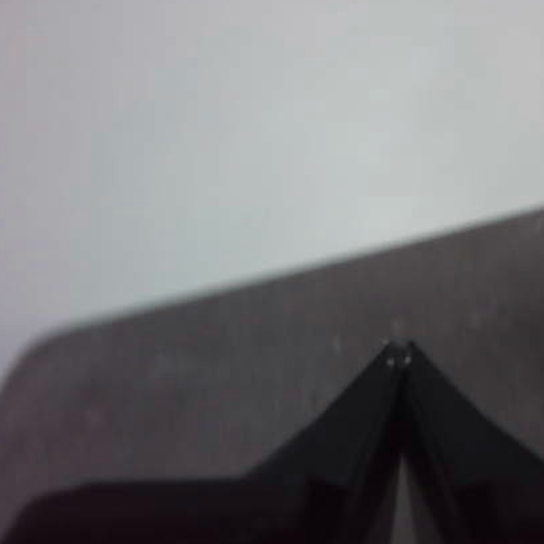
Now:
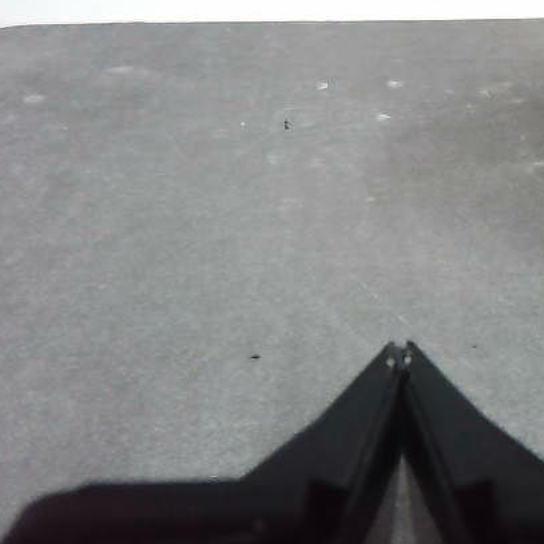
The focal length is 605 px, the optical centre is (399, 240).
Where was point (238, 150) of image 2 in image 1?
hidden
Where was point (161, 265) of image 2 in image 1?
out of view
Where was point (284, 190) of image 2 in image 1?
hidden
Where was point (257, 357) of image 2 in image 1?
out of view
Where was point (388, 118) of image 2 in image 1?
hidden
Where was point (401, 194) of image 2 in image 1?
hidden
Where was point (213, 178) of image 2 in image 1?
hidden
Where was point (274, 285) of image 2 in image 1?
out of view
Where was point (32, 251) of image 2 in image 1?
out of view
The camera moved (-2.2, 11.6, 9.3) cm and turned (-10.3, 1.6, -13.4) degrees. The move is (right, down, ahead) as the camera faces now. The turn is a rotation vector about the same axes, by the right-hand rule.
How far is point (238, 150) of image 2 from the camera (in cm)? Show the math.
In image 1: hidden, so can't triangulate
Depth by eye ≈ 44.0 cm
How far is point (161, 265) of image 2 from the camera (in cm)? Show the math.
In image 1: out of view, so can't triangulate
Depth by eye ≈ 33.1 cm
